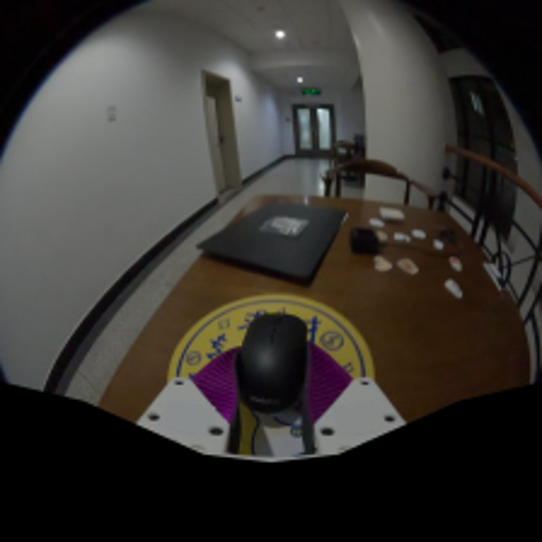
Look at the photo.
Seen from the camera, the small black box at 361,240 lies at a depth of 353mm.
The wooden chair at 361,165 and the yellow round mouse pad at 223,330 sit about 1286mm from each other.
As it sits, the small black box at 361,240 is 33mm tall.
